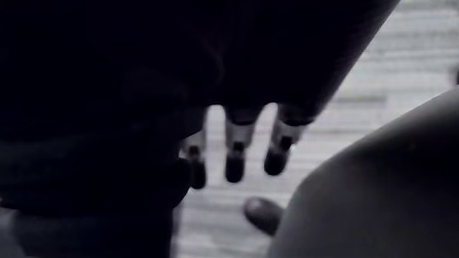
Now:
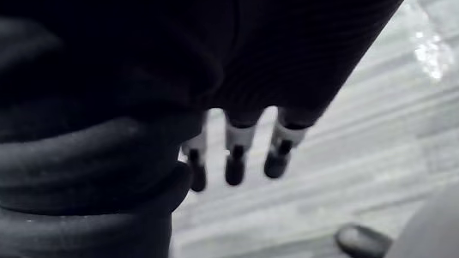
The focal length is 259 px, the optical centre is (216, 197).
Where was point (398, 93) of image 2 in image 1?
hidden
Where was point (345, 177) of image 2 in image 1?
hidden
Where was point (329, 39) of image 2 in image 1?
on the gripper
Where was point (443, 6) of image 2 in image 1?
out of view
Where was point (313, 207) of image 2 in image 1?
hidden
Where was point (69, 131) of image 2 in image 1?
on the gripper
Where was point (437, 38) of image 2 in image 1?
out of view
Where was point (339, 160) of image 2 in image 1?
hidden
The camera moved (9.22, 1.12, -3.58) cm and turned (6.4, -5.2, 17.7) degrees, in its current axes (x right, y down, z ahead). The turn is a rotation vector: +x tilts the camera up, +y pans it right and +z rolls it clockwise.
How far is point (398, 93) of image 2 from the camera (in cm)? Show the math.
Same point in image 1: hidden, so can't triangulate
Depth ≈ 52.2 cm
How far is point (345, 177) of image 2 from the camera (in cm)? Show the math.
Same point in image 1: hidden, so can't triangulate
Depth ≈ 54.2 cm
